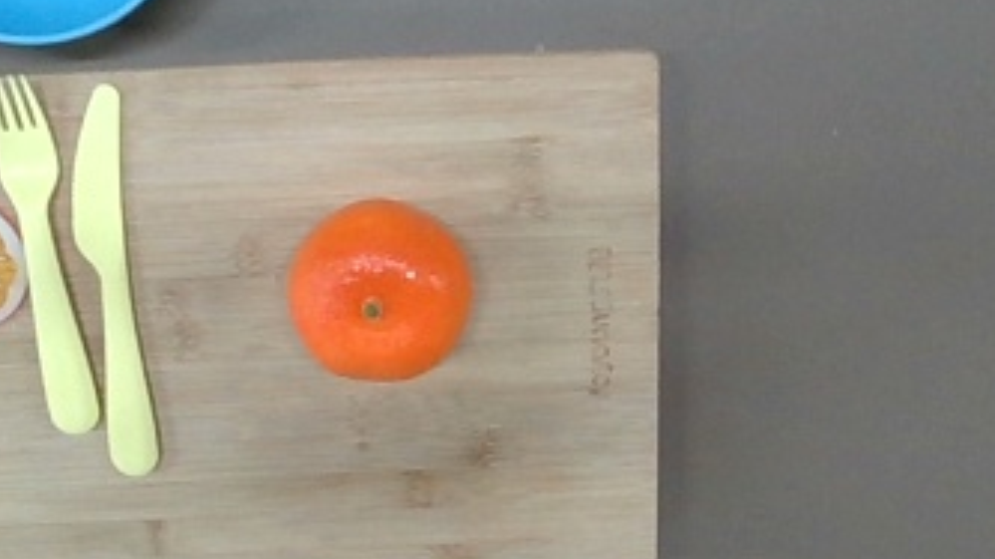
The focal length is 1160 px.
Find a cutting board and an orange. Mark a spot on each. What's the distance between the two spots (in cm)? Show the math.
Cutting board: at (506, 461), depth ≈ 52.8 cm
Orange: at (380, 273), depth ≈ 44.8 cm
Offset across the image ≈ 10.1 cm
Depth offset = 52.8 - 44.8 = 8.0 cm
Distance = √(offset across the image² + depth offset²) = √(10.1² + 8.0²) = 12.9 cm
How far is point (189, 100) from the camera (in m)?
0.489
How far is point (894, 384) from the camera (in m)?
0.536
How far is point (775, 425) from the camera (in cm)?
54.0
